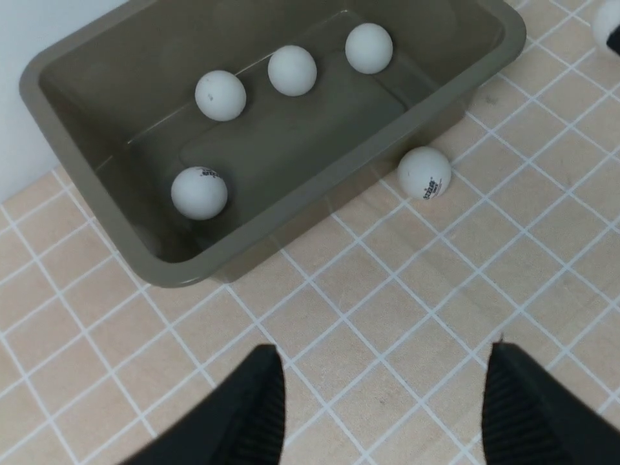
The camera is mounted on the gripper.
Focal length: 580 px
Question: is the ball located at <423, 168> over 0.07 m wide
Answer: Nope

